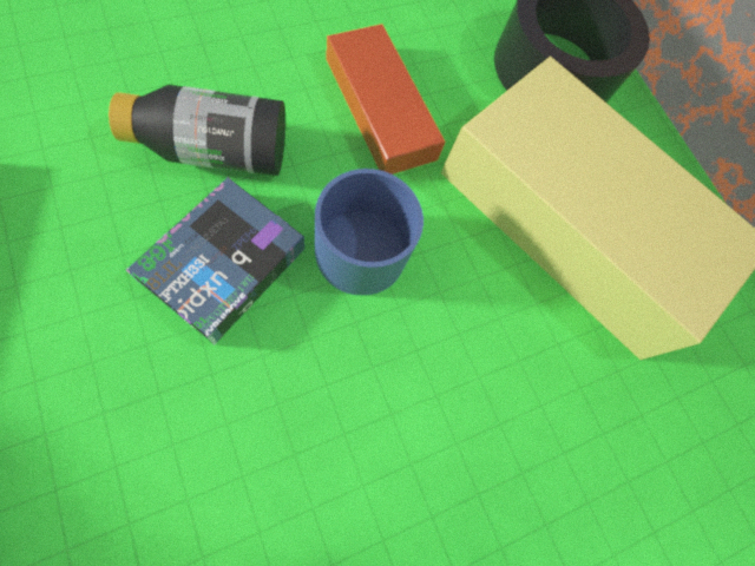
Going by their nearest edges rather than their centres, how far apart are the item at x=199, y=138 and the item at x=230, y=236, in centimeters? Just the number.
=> 0.8
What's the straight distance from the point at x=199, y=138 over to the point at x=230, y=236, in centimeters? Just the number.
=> 6.3
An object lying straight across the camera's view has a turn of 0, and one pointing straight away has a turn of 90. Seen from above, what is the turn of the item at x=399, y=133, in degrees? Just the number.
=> 67
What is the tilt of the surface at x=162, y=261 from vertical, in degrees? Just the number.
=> 90
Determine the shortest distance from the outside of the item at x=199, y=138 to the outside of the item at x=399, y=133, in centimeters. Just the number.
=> 5.1
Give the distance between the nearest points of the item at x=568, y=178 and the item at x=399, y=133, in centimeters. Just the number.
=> 0.9
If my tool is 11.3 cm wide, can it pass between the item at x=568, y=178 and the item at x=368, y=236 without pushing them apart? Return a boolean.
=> False
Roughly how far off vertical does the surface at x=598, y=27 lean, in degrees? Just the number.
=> 0
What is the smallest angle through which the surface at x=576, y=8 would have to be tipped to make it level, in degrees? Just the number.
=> 90
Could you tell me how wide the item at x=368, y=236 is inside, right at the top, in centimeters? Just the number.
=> 5.7
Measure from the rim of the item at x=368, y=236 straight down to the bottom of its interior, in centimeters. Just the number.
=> 4.8
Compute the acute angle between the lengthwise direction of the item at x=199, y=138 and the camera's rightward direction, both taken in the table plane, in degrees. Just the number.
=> 4
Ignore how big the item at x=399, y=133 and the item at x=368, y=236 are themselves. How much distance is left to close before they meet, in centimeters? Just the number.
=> 3.0
